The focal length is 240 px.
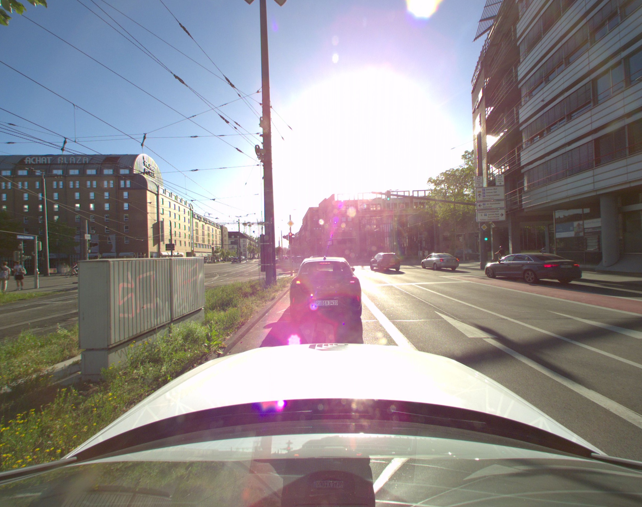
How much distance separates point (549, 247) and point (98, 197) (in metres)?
87.5

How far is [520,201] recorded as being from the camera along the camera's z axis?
21324 millimetres

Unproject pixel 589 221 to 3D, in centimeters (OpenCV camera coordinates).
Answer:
(1752, -209, 1541)

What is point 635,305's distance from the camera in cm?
633

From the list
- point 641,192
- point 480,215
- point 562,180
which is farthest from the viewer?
point 480,215

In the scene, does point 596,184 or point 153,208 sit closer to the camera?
point 596,184

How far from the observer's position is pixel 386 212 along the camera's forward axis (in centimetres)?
7364

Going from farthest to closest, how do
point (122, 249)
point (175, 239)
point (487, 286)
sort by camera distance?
point (175, 239) > point (122, 249) > point (487, 286)

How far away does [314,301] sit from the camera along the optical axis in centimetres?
524

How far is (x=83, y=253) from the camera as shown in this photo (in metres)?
59.8

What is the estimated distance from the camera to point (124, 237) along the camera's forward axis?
199 ft

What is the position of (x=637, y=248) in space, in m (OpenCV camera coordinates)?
(16.50, -0.28, 12.28)

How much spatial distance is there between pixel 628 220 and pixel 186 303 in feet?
69.0

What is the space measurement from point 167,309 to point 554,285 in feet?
45.9

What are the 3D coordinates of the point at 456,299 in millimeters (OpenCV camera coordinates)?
(4351, 1455, 7667)

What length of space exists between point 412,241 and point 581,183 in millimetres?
57943

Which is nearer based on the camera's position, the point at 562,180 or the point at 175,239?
the point at 562,180

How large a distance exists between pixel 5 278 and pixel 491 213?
33.9 meters

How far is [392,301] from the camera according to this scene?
7364 mm

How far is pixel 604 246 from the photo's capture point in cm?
1297

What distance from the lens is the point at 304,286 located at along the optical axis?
5656 mm

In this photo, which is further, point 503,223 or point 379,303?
point 503,223

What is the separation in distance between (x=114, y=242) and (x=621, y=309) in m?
73.7
